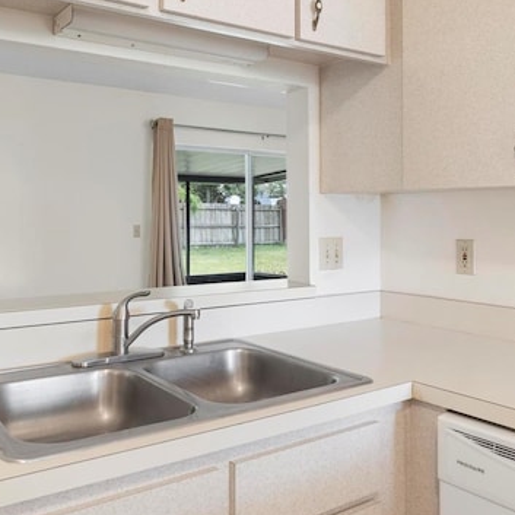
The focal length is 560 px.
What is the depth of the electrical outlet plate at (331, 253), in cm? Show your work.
Opposite edges: (331, 237), (331, 270)
Physical size ≈ 12.1 cm
Size in pixels = 270 - 237 = 33 px
Distance from the camera = focal length * physical size / size in pixels = 560 * 12.1 / 33 = 205.3 cm
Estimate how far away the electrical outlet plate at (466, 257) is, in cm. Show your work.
Opposite edges: (465, 238), (465, 275)
Physical size ≈ 12.1 cm
Size in pixels = 275 - 238 = 37 px
Distance from the camera = focal length * physical size / size in pixels = 560 * 12.1 / 37 = 183.1 cm
